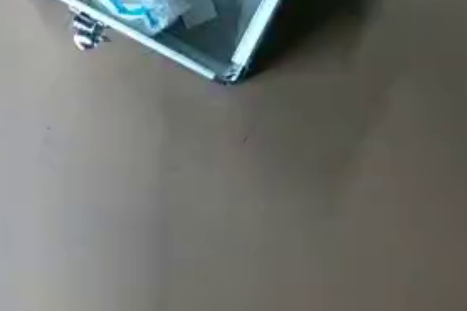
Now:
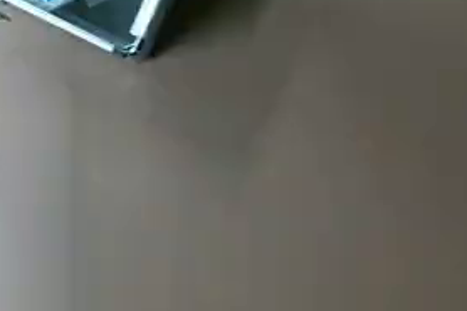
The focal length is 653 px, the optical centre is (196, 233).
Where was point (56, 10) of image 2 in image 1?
[158, 36]
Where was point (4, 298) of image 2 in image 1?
[89, 309]
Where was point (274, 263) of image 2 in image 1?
[360, 291]
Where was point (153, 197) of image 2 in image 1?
[241, 219]
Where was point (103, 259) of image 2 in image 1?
[187, 278]
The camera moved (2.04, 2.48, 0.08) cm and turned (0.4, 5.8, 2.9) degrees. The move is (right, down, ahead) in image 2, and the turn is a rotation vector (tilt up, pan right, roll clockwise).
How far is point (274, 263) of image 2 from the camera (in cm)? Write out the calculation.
Same point in image 1: (360, 291)
Lens distortion: small
Without the rotation = (360, 291) rotated by (-0.4, -5.8, -2.9) degrees = (294, 288)
Shift in y = 288 - 263 = 25 px
Pixels from centre = 288 - 233 = 55 px
Depth = (focal length × move down - pixels from centre × move ahead) / shift = (653 × 2.48 - 55 × 0.08) / 25 = (1619.44 - 4.4) / 25 = 1615.04 / 25 = 64.6 cm
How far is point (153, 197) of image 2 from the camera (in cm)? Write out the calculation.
Same point in image 1: (241, 219)
Lens distortion: small
Without the rotation = (241, 219) rotated by (-0.4, -5.8, -2.9) degrees = (174, 223)
Shift in y = 223 - 197 = 26 px
Pixels from centre = 223 - 233 = -10 px
Depth = (focal length × move down - pixels from centre × move ahead) / shift = (653 × 2.48 - (-10) × 0.08) / 26 = (1619.44 - (-0.8)) / 26 = 1620.24 / 26 = 62.3 cm
